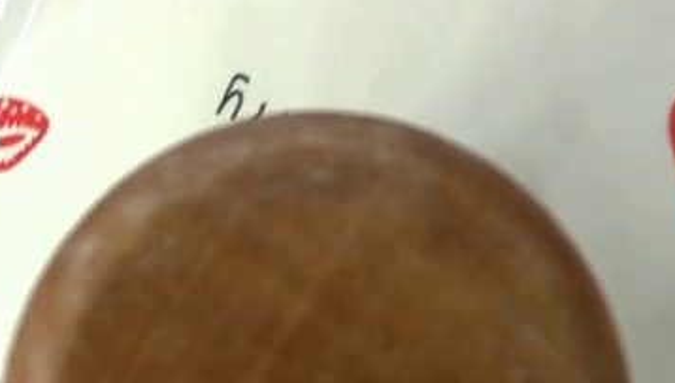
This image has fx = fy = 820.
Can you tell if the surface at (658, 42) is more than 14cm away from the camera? Yes
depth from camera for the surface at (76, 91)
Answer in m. 0.316m from the camera.
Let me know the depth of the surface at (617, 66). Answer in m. It's 0.216m away.
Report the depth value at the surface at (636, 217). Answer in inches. About 8.2in from the camera.
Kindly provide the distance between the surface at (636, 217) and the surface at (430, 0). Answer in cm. Estimated: 8.9cm.
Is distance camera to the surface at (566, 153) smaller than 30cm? Yes
